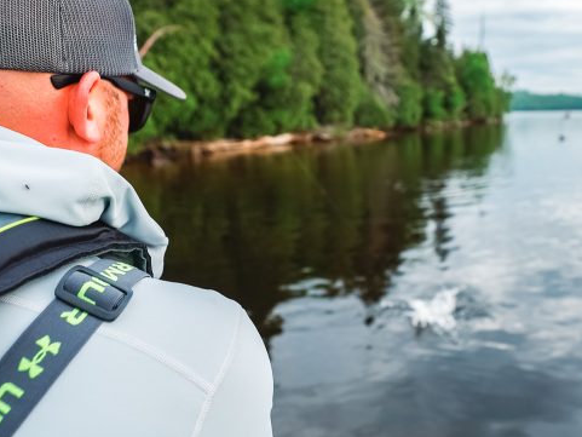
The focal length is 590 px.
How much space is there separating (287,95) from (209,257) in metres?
35.8

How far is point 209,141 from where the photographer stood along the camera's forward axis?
4474 cm

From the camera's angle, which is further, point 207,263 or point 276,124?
point 276,124

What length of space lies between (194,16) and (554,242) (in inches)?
1227

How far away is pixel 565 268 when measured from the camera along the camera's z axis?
1187cm

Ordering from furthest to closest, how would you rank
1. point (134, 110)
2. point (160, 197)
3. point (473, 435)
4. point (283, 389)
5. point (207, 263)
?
point (160, 197), point (207, 263), point (283, 389), point (473, 435), point (134, 110)

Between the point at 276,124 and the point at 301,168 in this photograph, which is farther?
the point at 276,124

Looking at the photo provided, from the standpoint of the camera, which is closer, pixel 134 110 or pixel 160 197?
pixel 134 110

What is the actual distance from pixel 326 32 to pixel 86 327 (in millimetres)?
57817

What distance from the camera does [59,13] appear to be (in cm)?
150

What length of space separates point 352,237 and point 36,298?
46.6 ft

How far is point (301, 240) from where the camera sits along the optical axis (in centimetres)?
1496

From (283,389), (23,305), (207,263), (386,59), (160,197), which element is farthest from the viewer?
(386,59)

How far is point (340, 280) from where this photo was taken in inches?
456

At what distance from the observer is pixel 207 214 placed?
18.8 m

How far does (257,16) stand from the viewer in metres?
45.4

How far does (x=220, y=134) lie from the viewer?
1784 inches

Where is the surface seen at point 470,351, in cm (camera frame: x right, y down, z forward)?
(251, 186, 790)

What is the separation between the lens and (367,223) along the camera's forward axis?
1693cm

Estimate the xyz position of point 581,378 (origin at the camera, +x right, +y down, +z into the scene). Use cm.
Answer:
(369, 203, 698)

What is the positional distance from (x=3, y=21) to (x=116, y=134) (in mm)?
398

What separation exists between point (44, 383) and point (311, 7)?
58203mm

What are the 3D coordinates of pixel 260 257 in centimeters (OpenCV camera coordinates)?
(-61, 87, 1350)
